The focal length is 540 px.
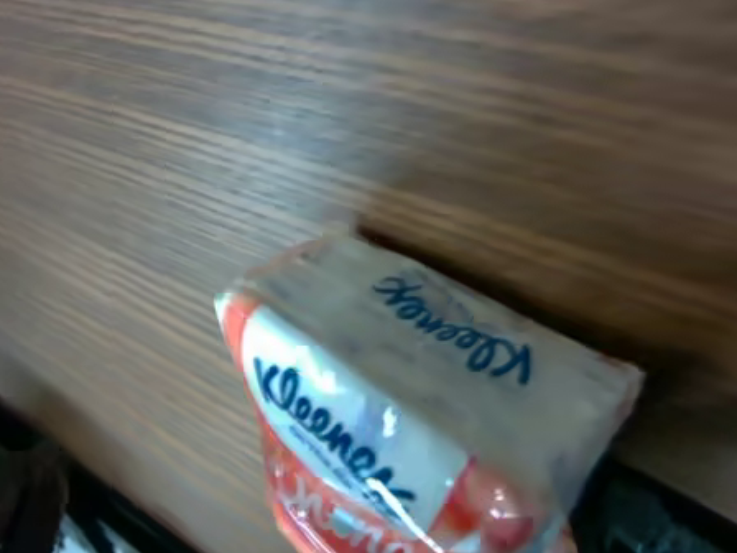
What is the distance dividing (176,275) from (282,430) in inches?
2.79

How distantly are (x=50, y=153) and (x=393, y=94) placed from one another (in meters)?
0.102

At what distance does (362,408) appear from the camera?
0.068m

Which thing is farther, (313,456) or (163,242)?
(163,242)

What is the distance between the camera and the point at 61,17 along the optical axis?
100mm

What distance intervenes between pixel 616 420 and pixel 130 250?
0.387 ft

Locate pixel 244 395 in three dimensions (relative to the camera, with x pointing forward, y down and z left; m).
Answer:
(0.150, 0.034, 0.036)

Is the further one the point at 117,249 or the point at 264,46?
the point at 117,249

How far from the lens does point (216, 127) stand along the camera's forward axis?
0.096m

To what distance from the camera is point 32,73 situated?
0.115 m

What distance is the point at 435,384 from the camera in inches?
2.75

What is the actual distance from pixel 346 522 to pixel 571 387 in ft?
0.116

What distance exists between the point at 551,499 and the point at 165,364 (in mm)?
134

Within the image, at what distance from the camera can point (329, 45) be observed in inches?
2.97

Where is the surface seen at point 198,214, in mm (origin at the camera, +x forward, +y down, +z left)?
(113, -13, 37)

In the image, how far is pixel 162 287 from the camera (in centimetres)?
13.9

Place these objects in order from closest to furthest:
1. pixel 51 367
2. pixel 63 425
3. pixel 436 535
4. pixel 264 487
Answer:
pixel 436 535 → pixel 264 487 → pixel 51 367 → pixel 63 425

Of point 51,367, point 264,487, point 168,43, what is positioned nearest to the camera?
point 168,43

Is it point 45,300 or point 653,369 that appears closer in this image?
point 653,369

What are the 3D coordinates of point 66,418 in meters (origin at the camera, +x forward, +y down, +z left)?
(0.275, 0.078, 0.164)

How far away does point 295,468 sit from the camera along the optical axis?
77 millimetres

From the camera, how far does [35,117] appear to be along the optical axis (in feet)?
0.408

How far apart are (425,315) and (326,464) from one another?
0.99 inches
